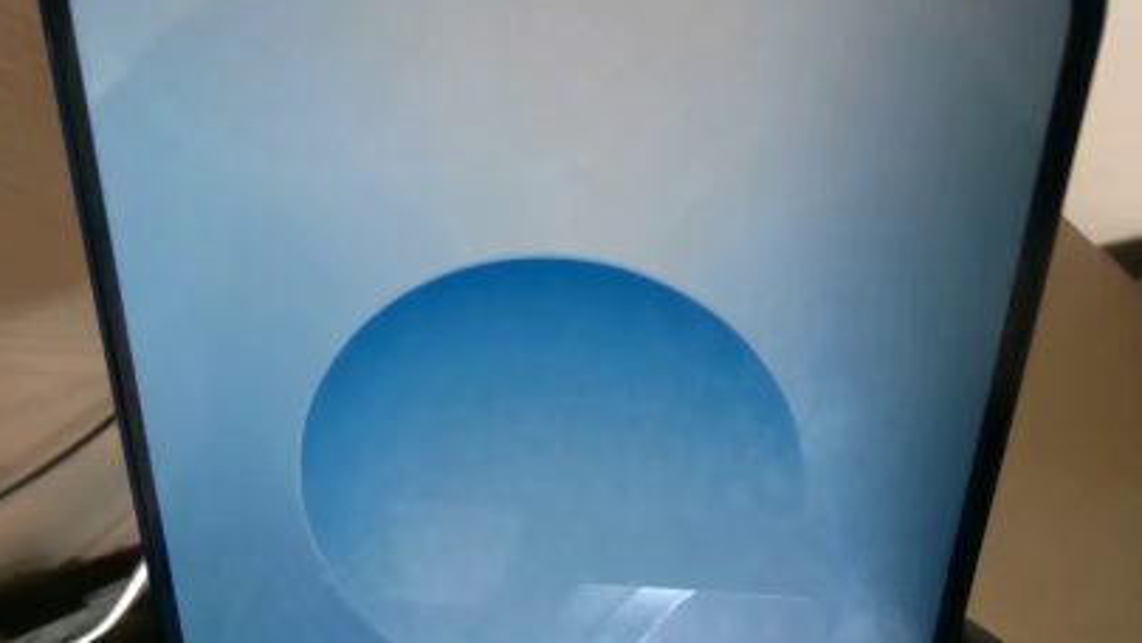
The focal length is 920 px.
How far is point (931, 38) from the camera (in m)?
0.065
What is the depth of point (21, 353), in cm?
35.2
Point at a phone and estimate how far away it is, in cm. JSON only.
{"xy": [571, 148], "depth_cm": 6.9}
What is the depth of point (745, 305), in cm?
7.3
